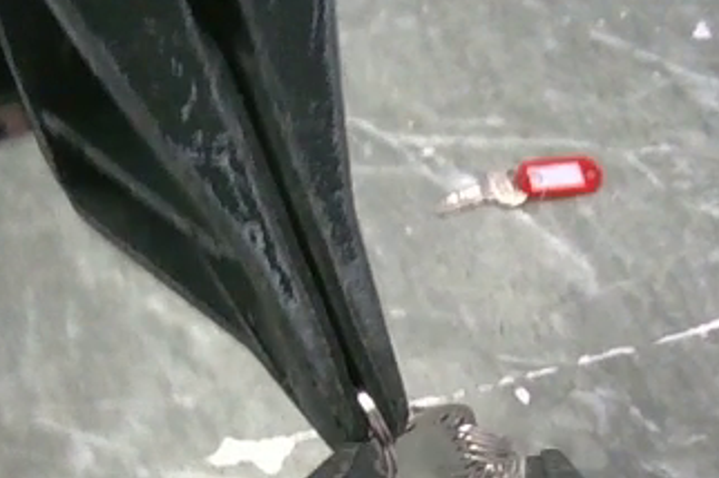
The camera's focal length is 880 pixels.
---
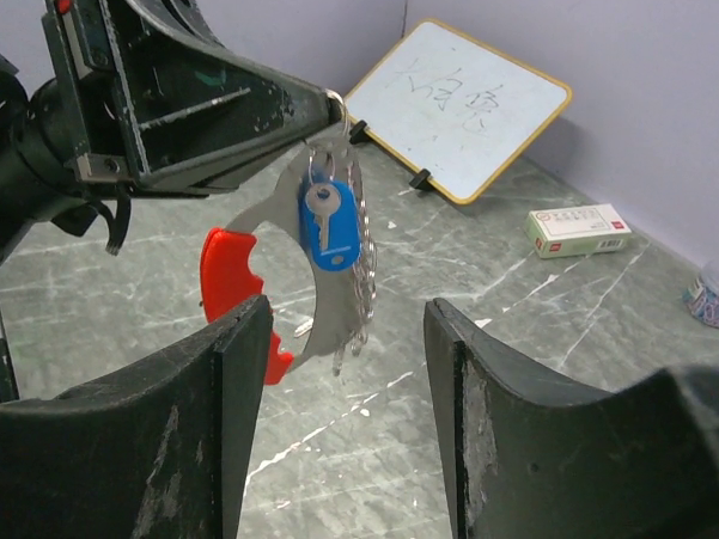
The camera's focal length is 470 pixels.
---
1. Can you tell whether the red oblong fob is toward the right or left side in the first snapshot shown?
right
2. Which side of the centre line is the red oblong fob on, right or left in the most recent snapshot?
left
